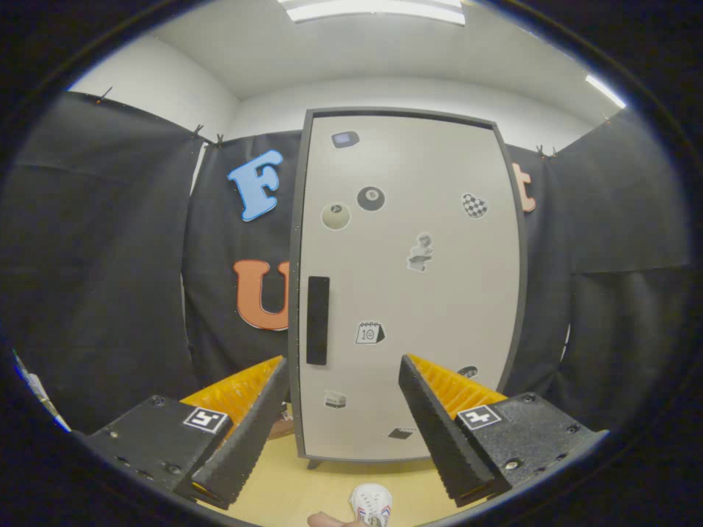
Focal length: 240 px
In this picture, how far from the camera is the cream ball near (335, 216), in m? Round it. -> About 0.36 m
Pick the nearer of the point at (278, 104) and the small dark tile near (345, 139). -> The small dark tile near (345, 139)
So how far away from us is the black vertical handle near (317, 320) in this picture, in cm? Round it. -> About 36 cm
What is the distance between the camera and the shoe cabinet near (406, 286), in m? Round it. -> About 0.34 m
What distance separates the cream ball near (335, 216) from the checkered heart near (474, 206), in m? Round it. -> About 0.22 m
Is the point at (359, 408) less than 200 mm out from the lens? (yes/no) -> No
